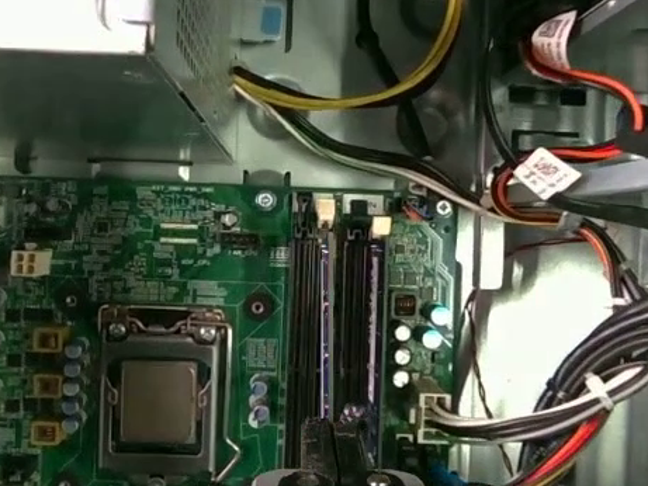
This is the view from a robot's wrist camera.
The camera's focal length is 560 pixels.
Which one is deeper in the image, the surface at (111, 326) or the surface at (546, 31)?
Answer: The surface at (111, 326).
Depth check: is the surface at (325, 360) in front of the surface at (569, 162) from the camera's point of view? Return a boolean.
Answer: False
Depth estimate for the surface at (600, 301), please.
Answer: ~25.3 cm.
How far is the surface at (475, 62) from where the picture was taken?
Answer: ~24.0 cm.
The surface at (547, 349) is how far from the surface at (546, 31)?
Answer: ~13.9 cm.
